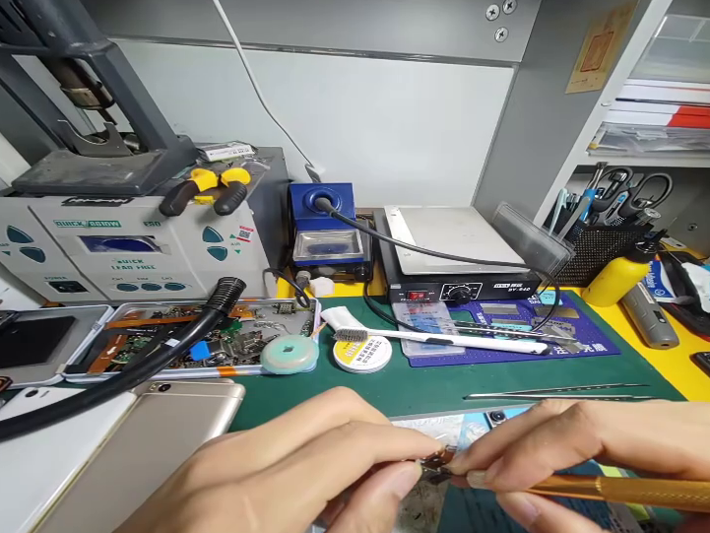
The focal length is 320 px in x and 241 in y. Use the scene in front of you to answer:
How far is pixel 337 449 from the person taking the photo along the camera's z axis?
92 mm

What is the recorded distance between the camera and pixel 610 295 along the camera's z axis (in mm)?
306

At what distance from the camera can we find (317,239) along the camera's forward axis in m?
0.369

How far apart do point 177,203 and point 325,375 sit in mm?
200

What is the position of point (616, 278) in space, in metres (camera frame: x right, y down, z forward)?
(0.269, 0.016, 0.294)

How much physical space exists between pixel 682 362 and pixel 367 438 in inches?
13.03

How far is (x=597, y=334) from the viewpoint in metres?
0.276

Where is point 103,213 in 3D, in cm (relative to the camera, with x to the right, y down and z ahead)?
(-17.7, -4.7, 25.6)

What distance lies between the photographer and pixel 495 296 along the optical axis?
0.326m

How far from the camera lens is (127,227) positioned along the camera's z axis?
10.26 inches

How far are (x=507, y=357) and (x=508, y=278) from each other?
0.106 metres

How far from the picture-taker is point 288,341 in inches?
10.01

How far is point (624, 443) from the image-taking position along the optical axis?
0.073m

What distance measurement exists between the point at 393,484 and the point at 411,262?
23.3cm

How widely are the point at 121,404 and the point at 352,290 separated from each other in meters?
0.223

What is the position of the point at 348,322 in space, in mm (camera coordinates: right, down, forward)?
(-5, 72, 294)

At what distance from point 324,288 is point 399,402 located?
0.173 metres

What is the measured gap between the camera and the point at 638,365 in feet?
0.796

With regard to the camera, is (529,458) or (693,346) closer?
(529,458)
